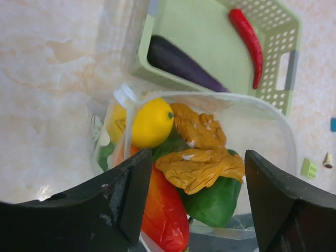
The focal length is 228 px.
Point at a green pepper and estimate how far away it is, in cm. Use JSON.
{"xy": [214, 201], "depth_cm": 21.3}
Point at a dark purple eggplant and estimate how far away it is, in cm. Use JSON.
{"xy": [182, 63], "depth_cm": 33.4}
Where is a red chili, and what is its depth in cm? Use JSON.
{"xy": [248, 42], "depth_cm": 45.1}
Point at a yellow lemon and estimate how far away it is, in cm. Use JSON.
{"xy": [150, 122], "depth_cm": 22.0}
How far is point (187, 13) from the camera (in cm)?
39.0
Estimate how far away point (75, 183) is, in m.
0.300
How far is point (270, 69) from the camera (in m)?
0.470
